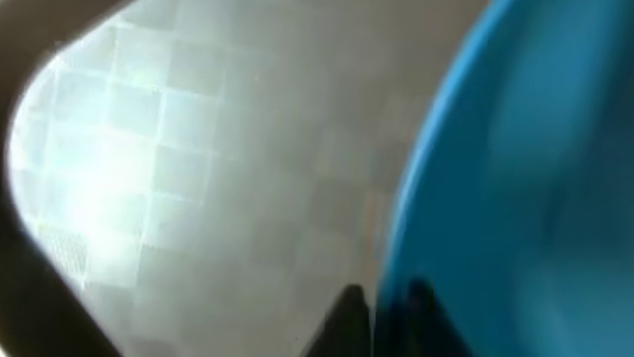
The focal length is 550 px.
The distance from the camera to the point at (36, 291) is 140 mm.
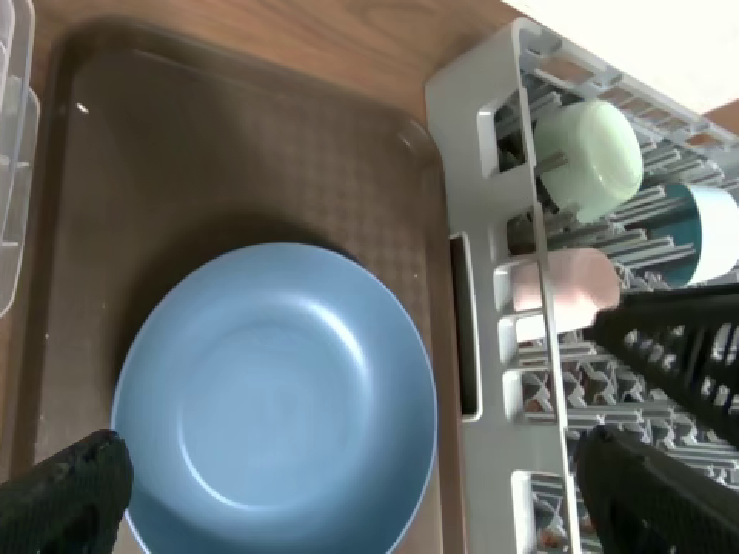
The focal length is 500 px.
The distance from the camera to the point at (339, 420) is 349 mm.
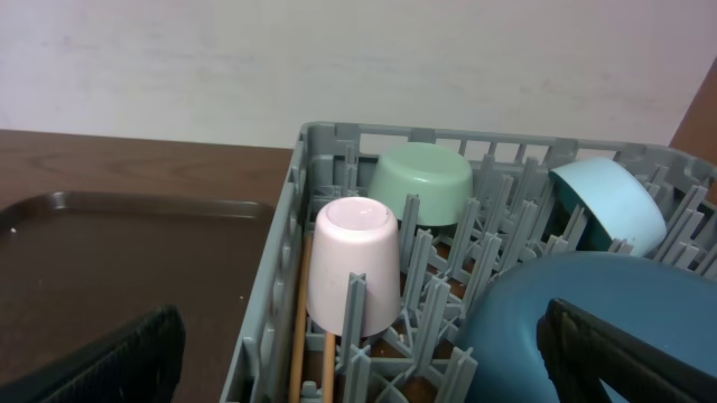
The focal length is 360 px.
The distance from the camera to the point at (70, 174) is 492 mm.
